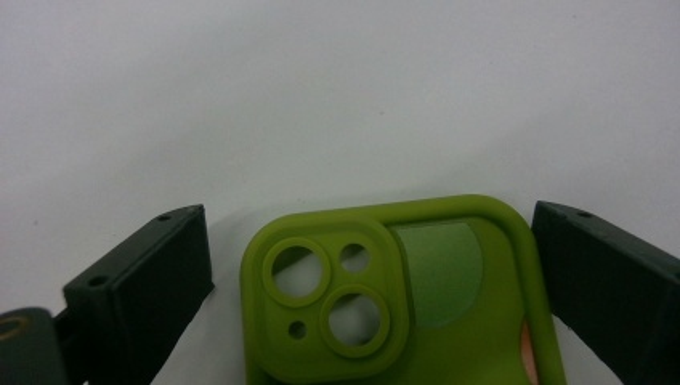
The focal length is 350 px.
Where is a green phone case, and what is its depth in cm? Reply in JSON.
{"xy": [416, 303], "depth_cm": 8.8}
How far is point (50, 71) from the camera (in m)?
0.11
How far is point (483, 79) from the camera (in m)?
0.11
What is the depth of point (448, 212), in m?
0.09
